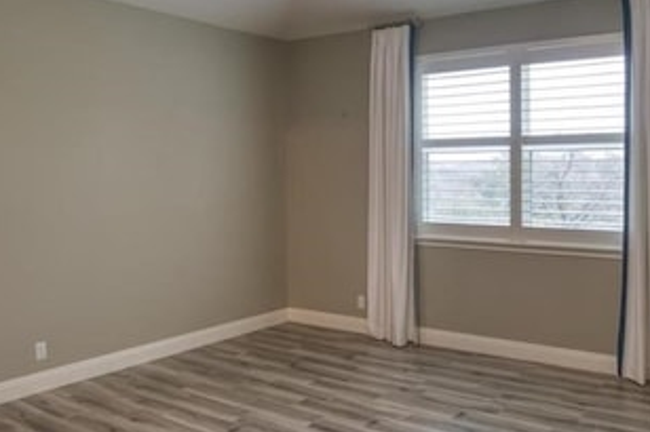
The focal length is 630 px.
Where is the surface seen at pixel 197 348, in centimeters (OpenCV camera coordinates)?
(-105, 111, 555)

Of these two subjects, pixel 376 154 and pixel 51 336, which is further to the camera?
pixel 376 154

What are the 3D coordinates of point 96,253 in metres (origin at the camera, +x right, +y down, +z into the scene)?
(-1.68, 0.27, 4.92)

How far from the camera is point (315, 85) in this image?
20.1ft

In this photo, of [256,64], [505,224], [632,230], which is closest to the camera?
[632,230]

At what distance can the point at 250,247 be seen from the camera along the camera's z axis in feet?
19.9

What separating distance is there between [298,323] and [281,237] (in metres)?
0.87

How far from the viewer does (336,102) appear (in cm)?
599

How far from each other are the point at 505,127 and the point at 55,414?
148 inches

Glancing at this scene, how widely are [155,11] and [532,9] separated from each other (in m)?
3.04

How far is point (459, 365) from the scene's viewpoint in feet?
15.9

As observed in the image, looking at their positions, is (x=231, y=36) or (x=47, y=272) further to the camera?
(x=231, y=36)

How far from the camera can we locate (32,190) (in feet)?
14.9

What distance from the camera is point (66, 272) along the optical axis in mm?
4756

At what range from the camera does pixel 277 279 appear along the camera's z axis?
6.35 meters

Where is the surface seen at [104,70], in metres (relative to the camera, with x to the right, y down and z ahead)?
(-1.65, -1.11, 4.89)

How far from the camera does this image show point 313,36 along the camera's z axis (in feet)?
20.0

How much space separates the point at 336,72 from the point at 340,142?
26.4 inches

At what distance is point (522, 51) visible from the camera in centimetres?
482

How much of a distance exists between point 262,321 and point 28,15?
3.28 metres

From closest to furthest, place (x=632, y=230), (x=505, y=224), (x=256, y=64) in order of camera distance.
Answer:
(x=632, y=230)
(x=505, y=224)
(x=256, y=64)

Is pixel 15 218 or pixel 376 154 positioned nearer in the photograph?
pixel 15 218

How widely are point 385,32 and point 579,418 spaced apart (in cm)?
347
